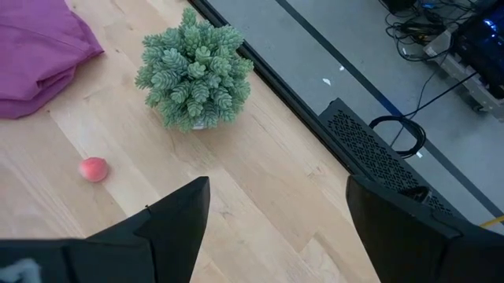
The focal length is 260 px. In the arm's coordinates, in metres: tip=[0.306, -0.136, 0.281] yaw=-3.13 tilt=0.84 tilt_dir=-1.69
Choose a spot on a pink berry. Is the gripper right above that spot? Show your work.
Pink berry: pixel (93, 170)
Spot straight below the gripper: (232, 246)
Gap right in the picture ≈ -0.190 m
Gap up in the picture ≈ 0.086 m
Picture right, in the arm's axes = (cos(yaw), sin(yaw)) = (cos(-3.13), sin(-3.13)) = (-1.000, -0.012)
Picture up, in the arm's axes = (-sin(yaw), cos(yaw)) = (0.012, -1.000)
Move = gap right × picture right + gap up × picture up = -0.190 × (-1.000, -0.012) + 0.086 × (0.012, -1.000) = (0.191, -0.084) m
New position = tip + move = (0.306, -0.136) + (0.191, -0.084) = (0.497, -0.220) m
Distance to move = √(0.191² + (-0.084)²) = 0.209 m
Lined up (within 0.02 m)? 0.209 ≥ 0.02, so no
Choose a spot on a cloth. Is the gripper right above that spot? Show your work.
Cloth: pixel (39, 47)
Spot straight below the gripper: (232, 246)
Gap right in the picture ≈ -0.296 m
Gap up in the picture ≈ 0.257 m
Picture right, in the arm's axes = (cos(yaw), sin(yaw)) = (cos(-3.13), sin(-3.13)) = (-1.000, -0.012)
Picture up, in the arm's axes = (-sin(yaw), cos(yaw)) = (0.012, -1.000)
Move = gap right × picture right + gap up × picture up = -0.296 × (-1.000, -0.012) + 0.257 × (0.012, -1.000) = (0.299, -0.253) m
New position = tip + move = (0.306, -0.136) + (0.299, -0.253) = (0.605, -0.389) m
Distance to move = √(0.299² + (-0.253)²) = 0.392 m
Lined up (within 0.02 m)? 0.392 ≥ 0.02, so no
